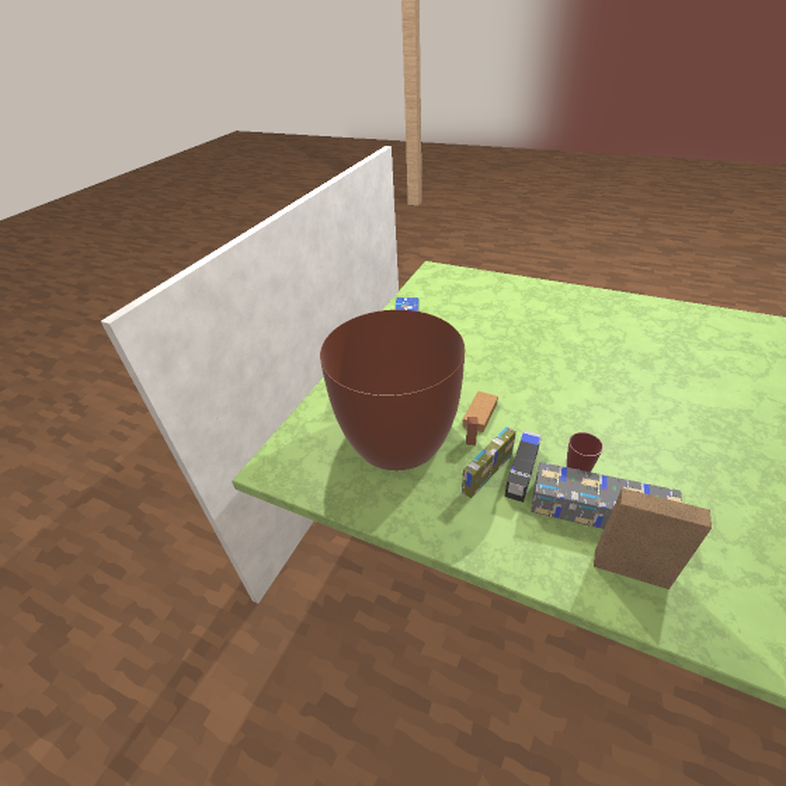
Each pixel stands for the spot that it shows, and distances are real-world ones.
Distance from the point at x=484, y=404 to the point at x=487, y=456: 19 cm
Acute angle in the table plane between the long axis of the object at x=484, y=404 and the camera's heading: 29 deg
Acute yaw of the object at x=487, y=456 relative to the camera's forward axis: 45 deg
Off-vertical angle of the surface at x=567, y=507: 1 deg
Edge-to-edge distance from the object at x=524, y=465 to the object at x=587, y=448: 5 cm
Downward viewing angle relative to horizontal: 41 deg
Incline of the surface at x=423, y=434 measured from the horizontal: 83 deg
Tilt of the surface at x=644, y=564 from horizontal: 90 deg
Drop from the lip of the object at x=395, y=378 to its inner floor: 23 cm
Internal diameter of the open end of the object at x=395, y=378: 25 cm
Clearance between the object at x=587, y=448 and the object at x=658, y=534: 13 cm
